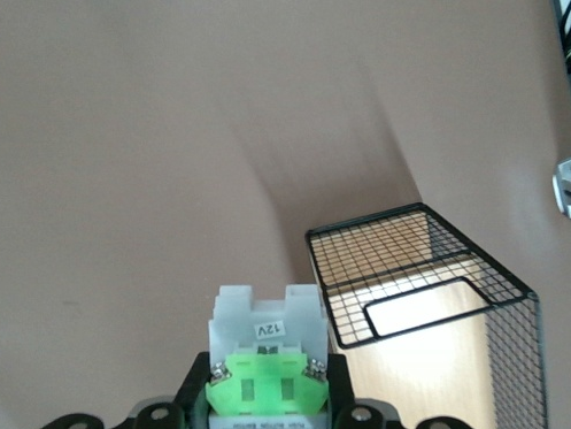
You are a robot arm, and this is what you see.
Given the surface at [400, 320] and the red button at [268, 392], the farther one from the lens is the surface at [400, 320].
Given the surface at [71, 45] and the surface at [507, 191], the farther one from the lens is the surface at [507, 191].
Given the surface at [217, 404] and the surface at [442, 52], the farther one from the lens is the surface at [442, 52].
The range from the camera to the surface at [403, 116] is 0.535 m.
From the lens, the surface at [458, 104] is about 0.534 m away.
